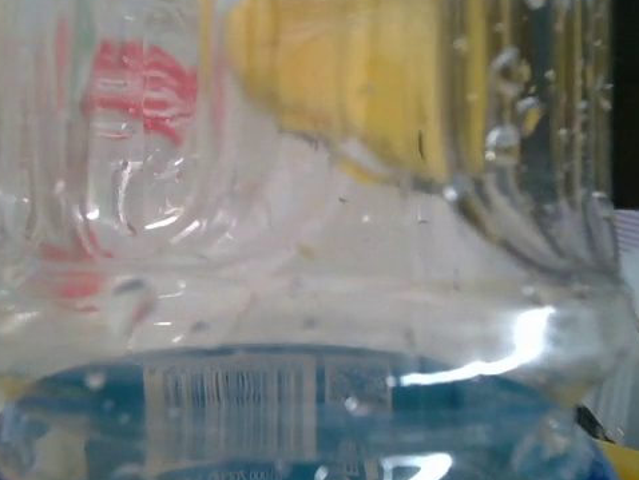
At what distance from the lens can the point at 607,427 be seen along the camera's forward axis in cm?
54.0

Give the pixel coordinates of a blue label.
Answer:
(282, 451)

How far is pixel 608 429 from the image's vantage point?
539 millimetres

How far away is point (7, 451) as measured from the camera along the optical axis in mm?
70

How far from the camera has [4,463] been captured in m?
0.067
